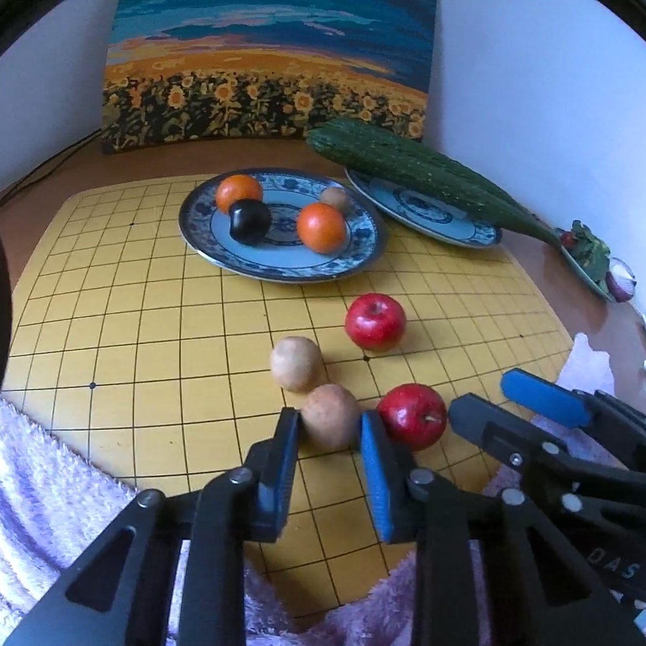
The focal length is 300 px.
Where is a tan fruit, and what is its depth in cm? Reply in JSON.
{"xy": [329, 411], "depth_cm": 11.1}
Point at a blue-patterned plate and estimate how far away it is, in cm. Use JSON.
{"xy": [434, 218], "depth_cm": 27.1}
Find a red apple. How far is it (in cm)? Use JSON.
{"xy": [412, 411], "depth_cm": 11.0}
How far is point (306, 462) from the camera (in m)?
0.121
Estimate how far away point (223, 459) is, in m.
0.113
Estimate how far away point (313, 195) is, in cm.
24.2
